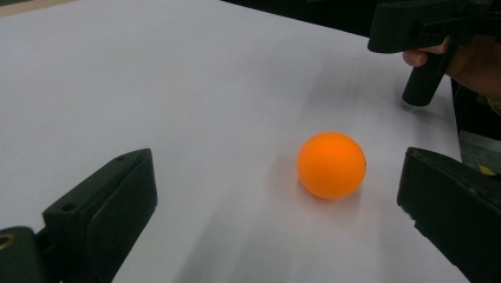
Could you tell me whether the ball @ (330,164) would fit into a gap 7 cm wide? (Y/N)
Y

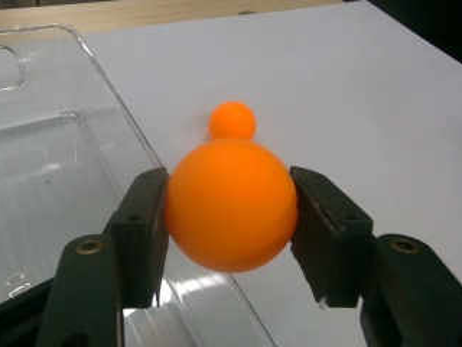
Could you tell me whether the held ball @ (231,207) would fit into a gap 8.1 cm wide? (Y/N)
Y

